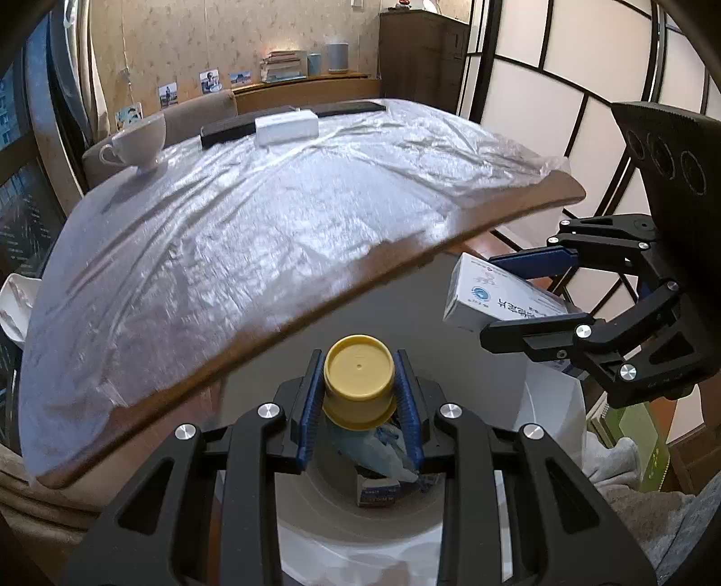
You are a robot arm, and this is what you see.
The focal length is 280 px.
**More than 30 cm between the camera and the point at (306, 232)?**
No

**distance camera the point at (469, 309)
Report lengths in centimetres. Just the number.**
12.1

**From the point at (324, 263), how far is the point at (469, 309)? Report lengths in centimetres. Just the number.**
7.9

**Range to the point at (338, 207)? Report lengths in centimetres. Just the number.**
18.6

**Range to the point at (253, 173)? Report lengths in centimetres. Just the number.**
22.3

